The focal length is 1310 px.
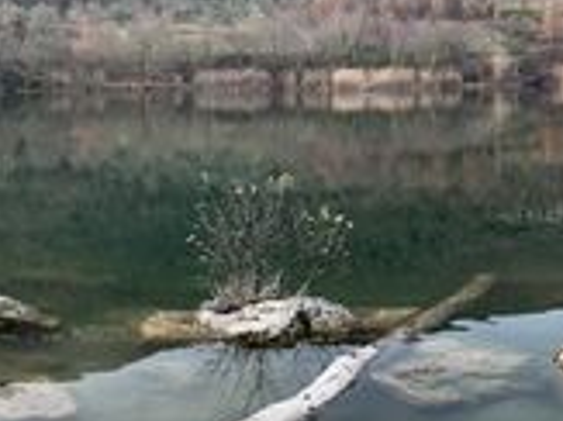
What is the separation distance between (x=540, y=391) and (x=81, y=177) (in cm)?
2499

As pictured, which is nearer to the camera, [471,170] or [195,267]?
[195,267]

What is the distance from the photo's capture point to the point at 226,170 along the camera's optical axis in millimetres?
37268

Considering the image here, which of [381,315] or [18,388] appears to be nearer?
[18,388]

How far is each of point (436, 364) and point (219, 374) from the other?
2272 mm

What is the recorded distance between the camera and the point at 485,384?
13.1 m

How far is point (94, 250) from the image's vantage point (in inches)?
895

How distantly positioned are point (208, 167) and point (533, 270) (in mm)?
19619

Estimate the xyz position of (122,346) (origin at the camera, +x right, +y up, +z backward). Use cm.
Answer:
(-182, -156, -1485)

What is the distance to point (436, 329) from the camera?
617 inches

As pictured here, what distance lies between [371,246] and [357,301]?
16.8 feet

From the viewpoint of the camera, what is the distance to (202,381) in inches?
529

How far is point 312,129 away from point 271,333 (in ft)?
140

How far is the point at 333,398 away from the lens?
12275 mm

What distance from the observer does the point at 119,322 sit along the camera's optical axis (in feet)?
53.2

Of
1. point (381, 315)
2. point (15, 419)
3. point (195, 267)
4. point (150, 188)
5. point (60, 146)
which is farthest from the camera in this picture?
point (60, 146)

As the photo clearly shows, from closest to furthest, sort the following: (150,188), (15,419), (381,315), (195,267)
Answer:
(15,419) < (381,315) < (195,267) < (150,188)

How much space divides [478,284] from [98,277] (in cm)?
563

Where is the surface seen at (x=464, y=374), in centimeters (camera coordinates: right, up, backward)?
(183, -167, -1341)

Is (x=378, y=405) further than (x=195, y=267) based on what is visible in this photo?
No

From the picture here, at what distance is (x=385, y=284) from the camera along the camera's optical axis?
1893cm

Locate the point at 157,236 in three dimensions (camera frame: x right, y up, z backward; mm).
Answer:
(-2328, -485, -24252)

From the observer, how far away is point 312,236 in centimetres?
2168
